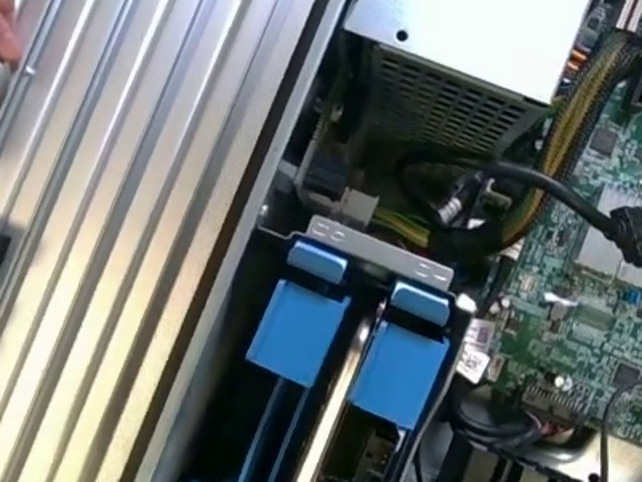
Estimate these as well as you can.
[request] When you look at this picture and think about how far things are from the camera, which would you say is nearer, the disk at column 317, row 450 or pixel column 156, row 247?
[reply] The disk at column 317, row 450
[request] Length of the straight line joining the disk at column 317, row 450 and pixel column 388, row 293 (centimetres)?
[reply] About 5.2 centimetres
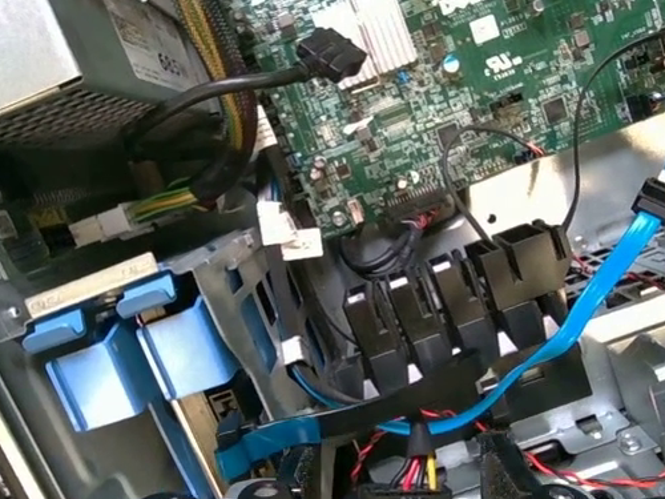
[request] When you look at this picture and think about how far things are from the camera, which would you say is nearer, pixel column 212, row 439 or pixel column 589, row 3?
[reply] Pixel column 212, row 439
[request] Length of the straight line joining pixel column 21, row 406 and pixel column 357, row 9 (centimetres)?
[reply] About 22.8 centimetres
